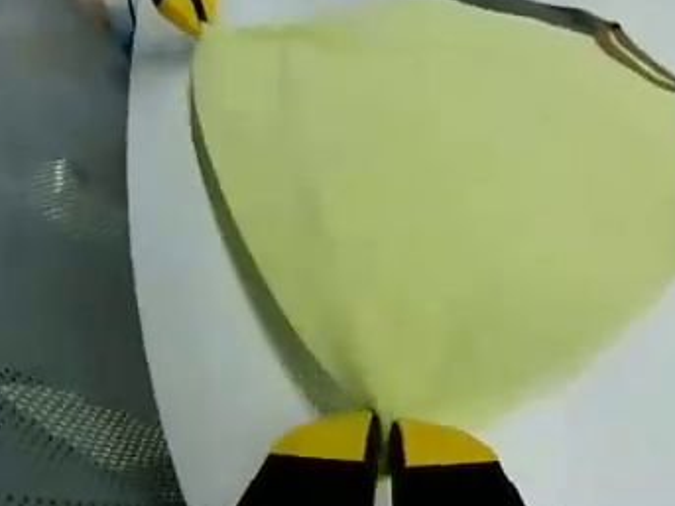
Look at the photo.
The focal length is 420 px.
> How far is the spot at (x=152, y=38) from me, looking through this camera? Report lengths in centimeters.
Estimated at 36.3 centimeters.
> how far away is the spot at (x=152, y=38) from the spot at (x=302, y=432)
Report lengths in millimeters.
Around 419 millimeters, point to point.
